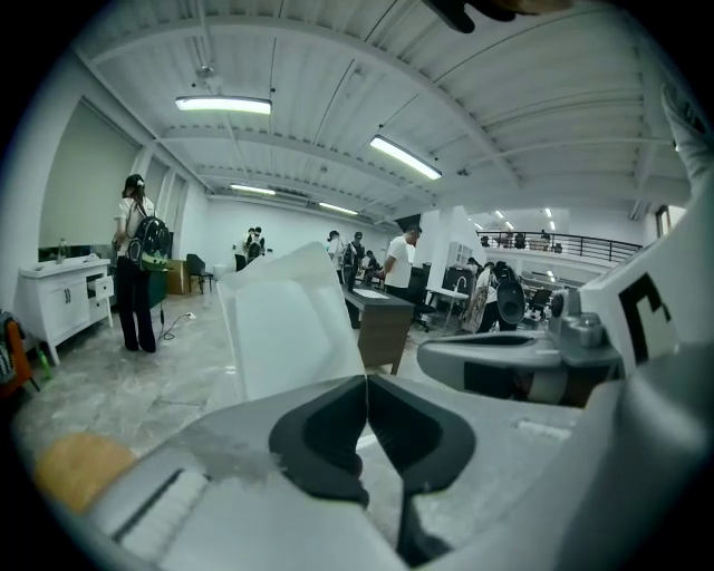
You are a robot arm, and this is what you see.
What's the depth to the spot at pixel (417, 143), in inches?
71.4
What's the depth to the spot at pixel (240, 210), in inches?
149.5
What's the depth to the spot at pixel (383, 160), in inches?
94.6
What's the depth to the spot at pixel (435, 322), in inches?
124.5
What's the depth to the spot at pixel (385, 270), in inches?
79.3
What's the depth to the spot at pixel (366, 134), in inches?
72.1
